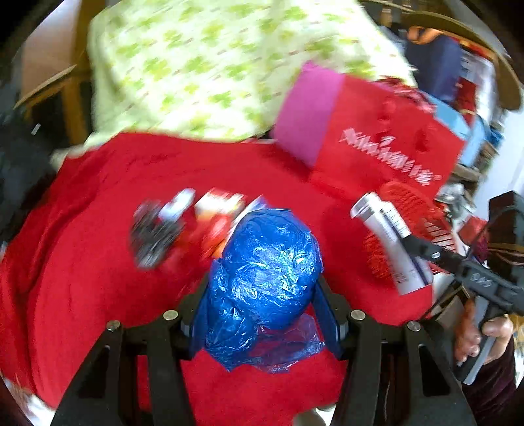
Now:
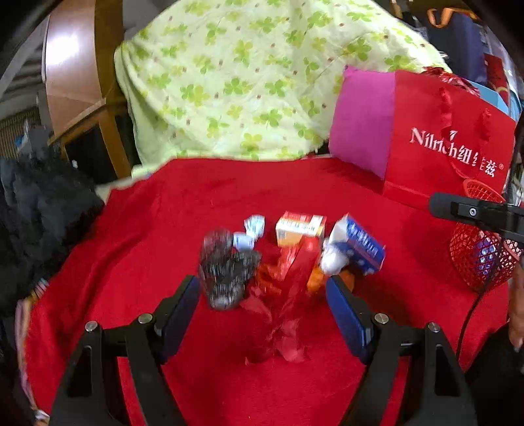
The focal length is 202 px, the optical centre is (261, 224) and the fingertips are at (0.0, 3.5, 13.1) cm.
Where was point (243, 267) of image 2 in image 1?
[166, 233]
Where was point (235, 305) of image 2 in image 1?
[156, 265]
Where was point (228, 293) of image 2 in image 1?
[151, 254]
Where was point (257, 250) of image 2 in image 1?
[180, 220]
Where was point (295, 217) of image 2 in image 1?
[218, 194]
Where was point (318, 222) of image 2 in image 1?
[236, 200]
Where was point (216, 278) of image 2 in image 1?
[143, 241]
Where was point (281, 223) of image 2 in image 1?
[205, 198]
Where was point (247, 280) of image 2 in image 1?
[168, 244]
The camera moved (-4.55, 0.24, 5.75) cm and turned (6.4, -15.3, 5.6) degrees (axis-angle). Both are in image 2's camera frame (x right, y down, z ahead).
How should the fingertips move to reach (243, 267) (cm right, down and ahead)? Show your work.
In image 1: (166, 233)
Lens distortion: too large to triangulate
Depth ≈ 30.4 cm
Right of the camera ≈ -2.9 cm
Down from the camera ≈ 6.6 cm
Offset = (right, down, depth) - fingertips = (-2.9, 6.6, 30.4) - (0.0, 3.5, 13.1) = (-2.9, 3.1, 17.3) cm
Between the fingers? no
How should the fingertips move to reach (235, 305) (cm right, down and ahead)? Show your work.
In image 1: (156, 265)
Lens distortion: too large to triangulate
Depth ≈ 27.8 cm
Right of the camera ≈ -3.9 cm
Down from the camera ≈ 11.9 cm
Offset = (right, down, depth) - fingertips = (-3.9, 11.9, 27.8) - (0.0, 3.5, 13.1) = (-3.9, 8.4, 14.7) cm
Between the fingers? no
